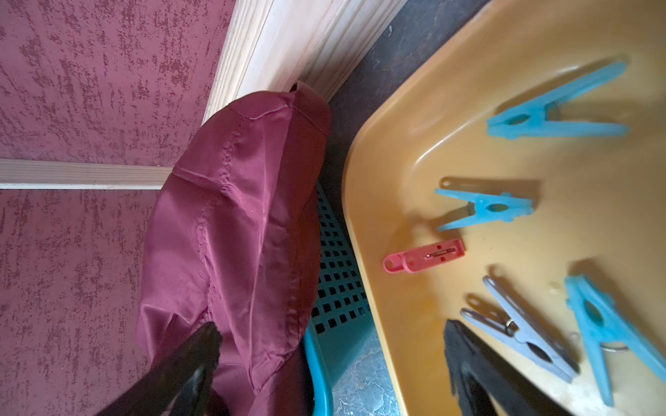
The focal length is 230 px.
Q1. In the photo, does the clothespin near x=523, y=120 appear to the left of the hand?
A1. no

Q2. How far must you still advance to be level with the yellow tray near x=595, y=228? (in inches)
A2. 1.6 in

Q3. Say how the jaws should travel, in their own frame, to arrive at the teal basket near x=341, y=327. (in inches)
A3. right: 0.3 in, down: 2.8 in, forward: 2.3 in

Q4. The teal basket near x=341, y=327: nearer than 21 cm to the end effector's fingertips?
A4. yes

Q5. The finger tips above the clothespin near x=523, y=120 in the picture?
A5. no

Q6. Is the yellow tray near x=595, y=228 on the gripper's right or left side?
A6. right

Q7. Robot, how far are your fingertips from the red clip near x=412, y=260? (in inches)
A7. 2.9 in

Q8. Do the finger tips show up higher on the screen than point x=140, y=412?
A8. yes

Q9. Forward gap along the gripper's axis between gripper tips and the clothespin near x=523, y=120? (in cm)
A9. 8.0 cm

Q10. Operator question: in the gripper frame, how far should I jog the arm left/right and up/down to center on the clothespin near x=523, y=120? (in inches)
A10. right: 4.4 in, up: 2.7 in

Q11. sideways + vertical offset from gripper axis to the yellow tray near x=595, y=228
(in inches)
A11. right: 5.3 in, up: 0.9 in

